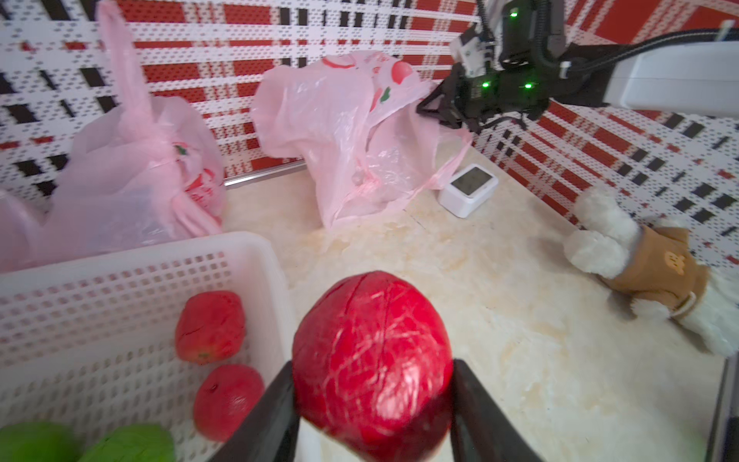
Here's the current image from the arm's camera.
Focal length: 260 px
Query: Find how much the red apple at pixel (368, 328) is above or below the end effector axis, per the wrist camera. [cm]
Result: That's 2.9 centimeters up, gripper frame.
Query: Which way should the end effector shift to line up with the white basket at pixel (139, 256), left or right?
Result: Should be left.
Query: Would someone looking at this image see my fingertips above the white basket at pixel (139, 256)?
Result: No.
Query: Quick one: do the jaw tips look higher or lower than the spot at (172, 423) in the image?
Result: The jaw tips are higher in the image.
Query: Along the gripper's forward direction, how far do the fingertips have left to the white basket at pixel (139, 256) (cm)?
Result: That'd be 15.7 centimeters.
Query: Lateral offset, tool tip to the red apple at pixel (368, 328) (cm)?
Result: Looks like 0.1 centimeters to the left.
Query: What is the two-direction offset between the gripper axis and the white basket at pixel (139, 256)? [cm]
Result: Go 23.3 centimeters to the left and 5.3 centimeters down.
